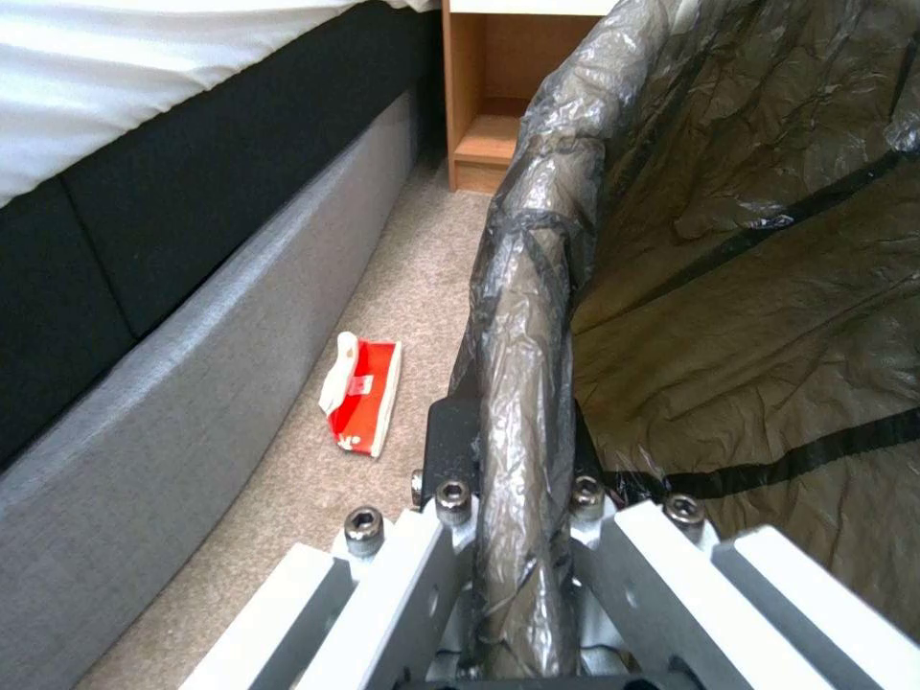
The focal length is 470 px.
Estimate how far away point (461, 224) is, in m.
0.934
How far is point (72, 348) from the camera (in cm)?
37.7
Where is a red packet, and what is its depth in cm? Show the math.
Position in the image: (359, 386)
Endpoints: (323, 385), (393, 401)
Size in the image = √((393 - 323)² + (401 - 385)²) = 72 px
Physical size ≈ 9.7 cm
Depth = focal length × physical size / size in the image = 470 × 9.7 / 72 = 63.3 cm
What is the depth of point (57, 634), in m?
0.402
